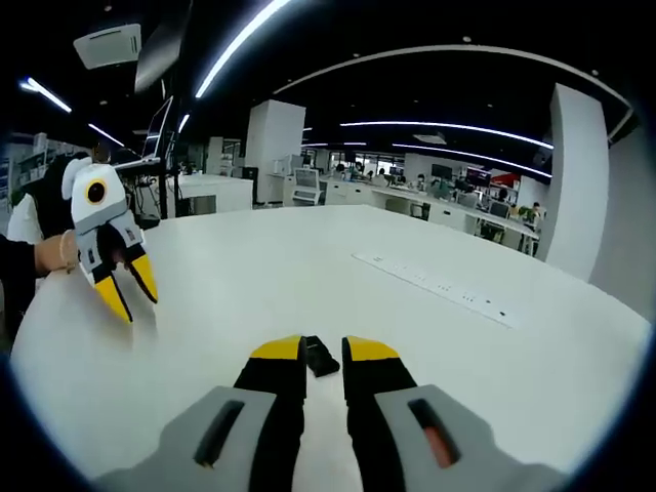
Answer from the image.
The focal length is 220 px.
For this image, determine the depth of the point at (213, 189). Approximately 70.1 in
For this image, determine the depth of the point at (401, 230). Approximately 24.0 in
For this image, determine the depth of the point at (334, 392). Approximately 4.9 in
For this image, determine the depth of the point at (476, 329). Approximately 7.4 in
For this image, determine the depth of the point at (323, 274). Approximately 11.8 in
